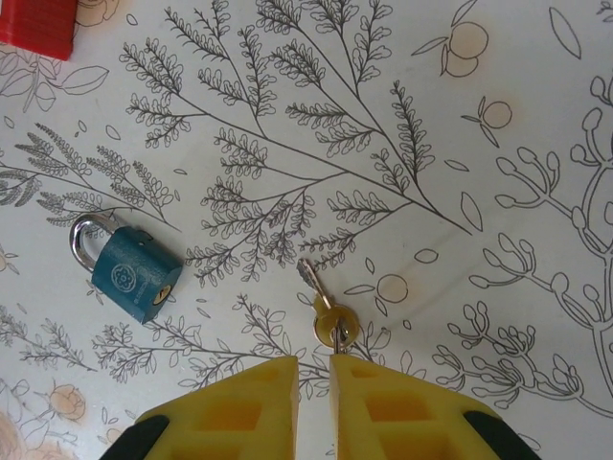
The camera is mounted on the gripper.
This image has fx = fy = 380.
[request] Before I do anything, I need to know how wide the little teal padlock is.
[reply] Around 0.025 m across.
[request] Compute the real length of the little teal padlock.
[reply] I'd guess 0.044 m.
